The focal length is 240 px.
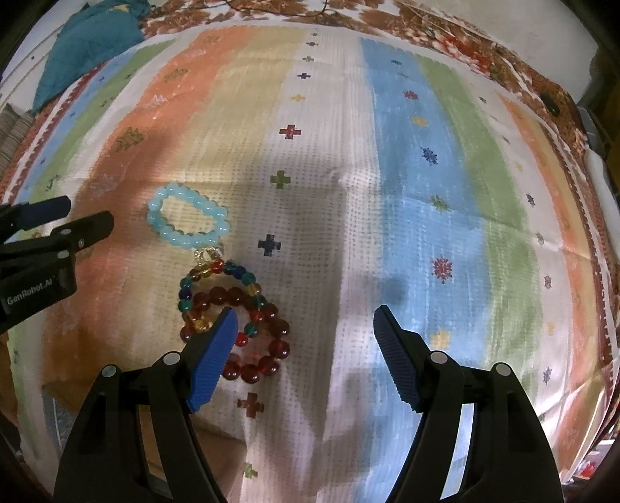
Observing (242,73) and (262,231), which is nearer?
(262,231)

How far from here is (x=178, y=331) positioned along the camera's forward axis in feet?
0.468

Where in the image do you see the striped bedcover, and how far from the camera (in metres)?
(386, 194), 0.184 metres

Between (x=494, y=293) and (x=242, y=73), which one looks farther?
(x=242, y=73)

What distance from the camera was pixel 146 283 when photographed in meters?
0.150

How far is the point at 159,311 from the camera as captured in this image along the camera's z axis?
14.5cm

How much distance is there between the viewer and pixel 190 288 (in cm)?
15.0

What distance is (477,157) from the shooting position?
22.0 centimetres

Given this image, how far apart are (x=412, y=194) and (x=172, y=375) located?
0.204m

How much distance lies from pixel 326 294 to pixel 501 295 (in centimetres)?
17.0

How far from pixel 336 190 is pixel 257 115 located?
0.119 m

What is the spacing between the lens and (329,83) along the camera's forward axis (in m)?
0.234

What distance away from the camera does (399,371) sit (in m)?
0.078

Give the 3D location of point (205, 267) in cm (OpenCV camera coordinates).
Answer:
(-7.4, 1.1, 15.8)

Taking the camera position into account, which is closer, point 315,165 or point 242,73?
point 315,165

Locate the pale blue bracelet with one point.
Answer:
(186, 218)

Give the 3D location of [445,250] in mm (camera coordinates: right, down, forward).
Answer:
(112, -2, 175)

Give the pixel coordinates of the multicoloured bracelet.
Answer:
(216, 294)

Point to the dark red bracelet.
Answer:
[267,340]

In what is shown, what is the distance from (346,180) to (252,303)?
0.391ft

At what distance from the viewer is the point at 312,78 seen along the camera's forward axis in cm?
23.6
